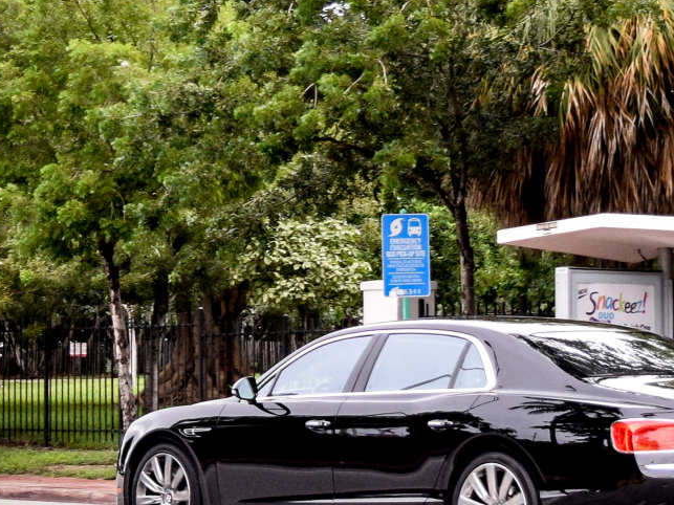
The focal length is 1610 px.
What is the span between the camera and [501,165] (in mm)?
19259

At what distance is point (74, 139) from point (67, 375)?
16.3ft

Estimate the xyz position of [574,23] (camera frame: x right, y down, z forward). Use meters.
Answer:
(2.69, -2.59, 18.03)

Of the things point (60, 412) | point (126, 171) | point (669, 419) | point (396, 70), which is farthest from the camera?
point (60, 412)

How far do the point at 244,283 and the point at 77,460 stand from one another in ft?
36.4

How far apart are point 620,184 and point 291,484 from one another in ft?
34.7

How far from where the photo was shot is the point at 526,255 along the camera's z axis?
26.2m

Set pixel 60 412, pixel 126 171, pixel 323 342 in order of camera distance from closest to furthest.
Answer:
1. pixel 323 342
2. pixel 126 171
3. pixel 60 412

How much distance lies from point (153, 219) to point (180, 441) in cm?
1119

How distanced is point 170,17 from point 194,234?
5.74 meters

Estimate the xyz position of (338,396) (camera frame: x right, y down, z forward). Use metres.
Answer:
(0.01, 0.97, 10.84)

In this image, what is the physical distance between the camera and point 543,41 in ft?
59.7

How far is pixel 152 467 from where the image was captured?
11781 mm

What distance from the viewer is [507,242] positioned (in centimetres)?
1751

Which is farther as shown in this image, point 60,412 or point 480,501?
point 60,412

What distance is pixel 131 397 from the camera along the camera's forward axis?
23730 mm

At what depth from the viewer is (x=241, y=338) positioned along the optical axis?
971 inches

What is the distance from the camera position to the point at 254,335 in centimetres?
2278

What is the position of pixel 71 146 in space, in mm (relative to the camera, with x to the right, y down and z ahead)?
(-3704, -1494, 22833)

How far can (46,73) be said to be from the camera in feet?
73.8

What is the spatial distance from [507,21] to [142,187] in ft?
23.7

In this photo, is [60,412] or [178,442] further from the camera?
[60,412]
